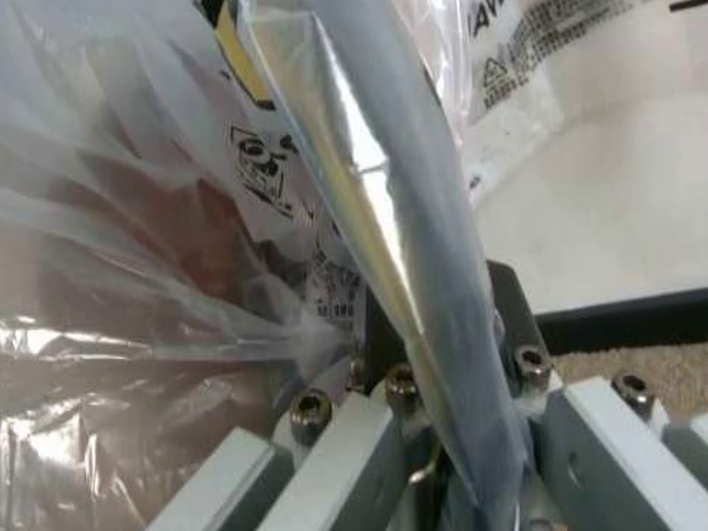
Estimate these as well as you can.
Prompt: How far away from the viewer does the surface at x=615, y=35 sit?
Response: Looks like 34.0cm.

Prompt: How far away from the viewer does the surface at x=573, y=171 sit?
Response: Looks like 42.2cm.

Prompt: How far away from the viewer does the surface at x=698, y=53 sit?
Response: Looks like 30.6cm.

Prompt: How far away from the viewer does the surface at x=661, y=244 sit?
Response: Looks like 42.0cm.

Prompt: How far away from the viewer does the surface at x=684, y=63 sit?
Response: Looks like 31.7cm.

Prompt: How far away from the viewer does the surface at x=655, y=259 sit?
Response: Looks like 43.2cm.

